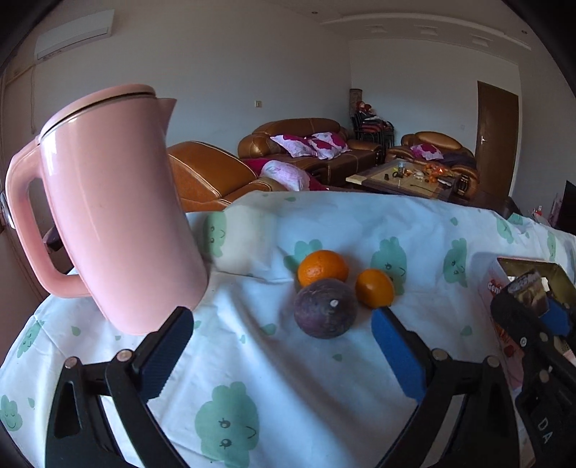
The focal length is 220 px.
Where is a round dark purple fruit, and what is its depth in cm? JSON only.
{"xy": [324, 306], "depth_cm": 14.9}
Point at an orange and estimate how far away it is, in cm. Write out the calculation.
Pixel: (323, 264)
Edges: (297, 270), (346, 264)
Apparent size = sqrt((346 - 297)**2 + (270 - 264)**2) = 49 px
Real size ~ 4.6 cm
Depth = focal length * real size / apparent size = 220 * 4.6 / 49 = 20.7 cm
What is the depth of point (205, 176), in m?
0.95
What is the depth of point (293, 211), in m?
0.25
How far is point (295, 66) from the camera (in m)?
2.45
